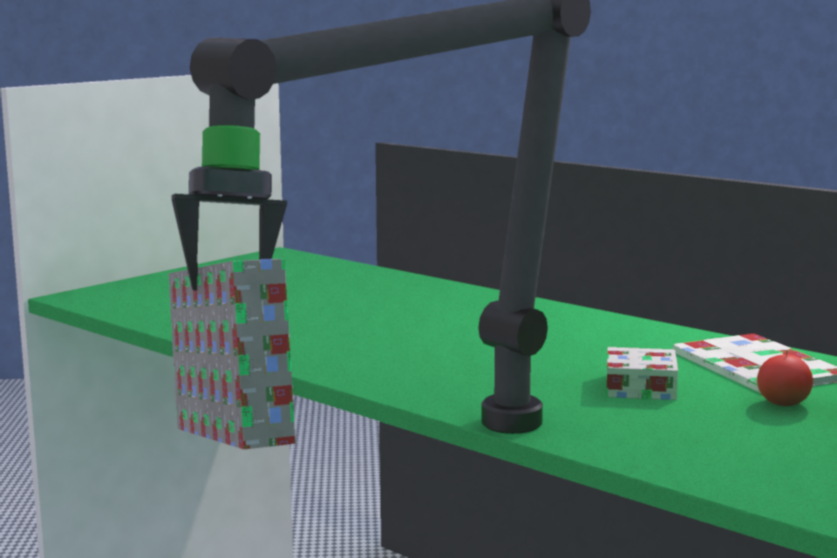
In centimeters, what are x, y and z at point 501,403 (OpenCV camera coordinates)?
(11.8, 17.6, 175.1)

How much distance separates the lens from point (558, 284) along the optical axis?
2914mm

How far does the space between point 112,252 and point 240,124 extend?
1372 millimetres

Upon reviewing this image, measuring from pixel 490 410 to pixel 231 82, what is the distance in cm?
63.9

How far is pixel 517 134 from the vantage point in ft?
16.903

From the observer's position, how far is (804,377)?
181.4 cm

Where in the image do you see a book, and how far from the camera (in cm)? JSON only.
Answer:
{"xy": [747, 357], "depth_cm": 204.4}

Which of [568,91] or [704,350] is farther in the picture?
[568,91]

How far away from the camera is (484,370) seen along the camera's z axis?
2.032 metres

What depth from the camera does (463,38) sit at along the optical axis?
5.162 feet

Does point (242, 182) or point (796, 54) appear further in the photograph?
point (796, 54)

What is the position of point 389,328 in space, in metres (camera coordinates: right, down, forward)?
(-0.054, 0.091, 2.286)

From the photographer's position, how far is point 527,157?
66.96 inches

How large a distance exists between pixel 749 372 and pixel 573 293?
0.945 m

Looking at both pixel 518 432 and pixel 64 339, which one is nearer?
pixel 518 432

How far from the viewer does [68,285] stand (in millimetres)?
2585

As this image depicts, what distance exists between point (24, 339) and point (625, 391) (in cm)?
129.5

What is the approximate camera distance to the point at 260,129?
2.910 m
